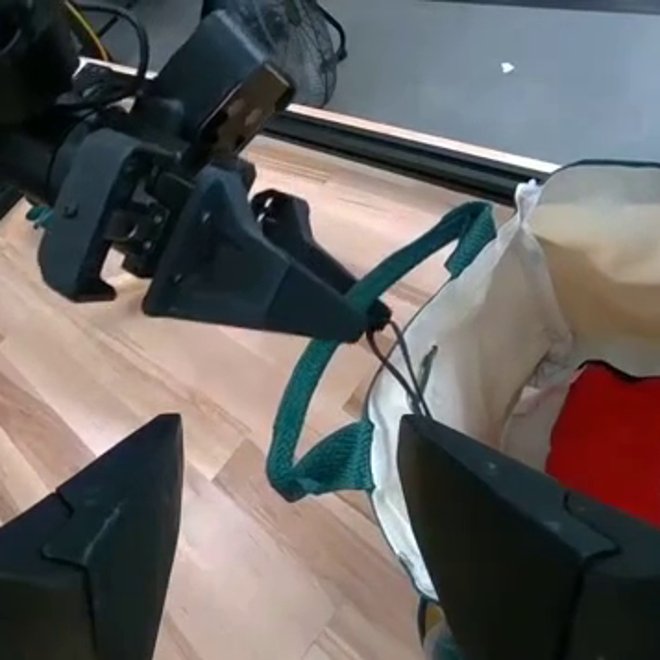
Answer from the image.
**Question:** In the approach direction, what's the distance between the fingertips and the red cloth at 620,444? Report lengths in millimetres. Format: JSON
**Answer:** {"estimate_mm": 141}

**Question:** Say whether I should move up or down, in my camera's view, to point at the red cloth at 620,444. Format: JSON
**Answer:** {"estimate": "down"}

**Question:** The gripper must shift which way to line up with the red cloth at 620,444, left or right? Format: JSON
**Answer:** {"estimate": "right"}

